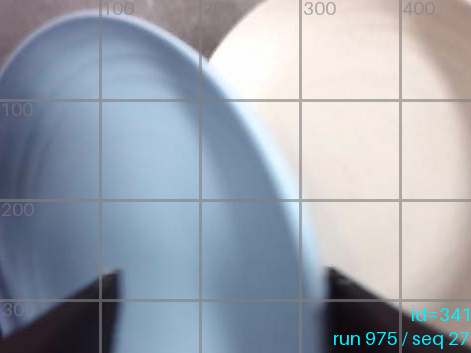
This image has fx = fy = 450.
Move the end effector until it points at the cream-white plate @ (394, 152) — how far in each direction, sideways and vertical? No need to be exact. Correction is 8cm to the right and 1cm up.
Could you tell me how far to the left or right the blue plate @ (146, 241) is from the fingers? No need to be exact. From here, 3cm to the left.
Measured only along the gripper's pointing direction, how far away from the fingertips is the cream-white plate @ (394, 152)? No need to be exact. Approx. 10cm.
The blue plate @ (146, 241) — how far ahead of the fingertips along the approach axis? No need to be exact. The blue plate @ (146, 241): 4cm.
